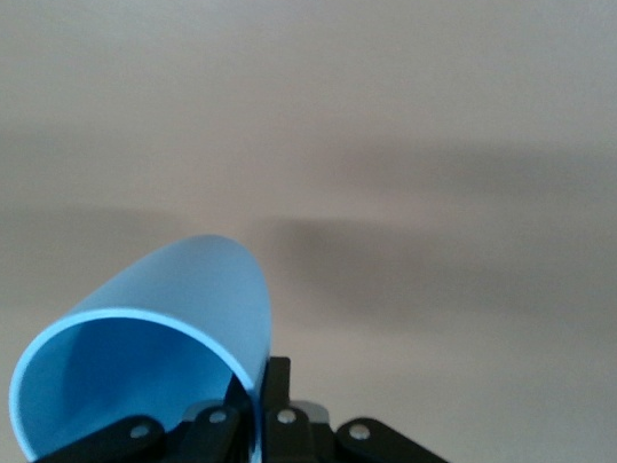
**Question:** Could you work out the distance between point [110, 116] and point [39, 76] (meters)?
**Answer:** The real-world distance between point [110, 116] and point [39, 76] is approximately 0.053 m.

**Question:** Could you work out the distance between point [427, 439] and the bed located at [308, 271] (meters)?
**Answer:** I'd need a view that shows the bed, and this one doesn't.

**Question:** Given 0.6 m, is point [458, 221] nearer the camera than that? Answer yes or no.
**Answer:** Yes.

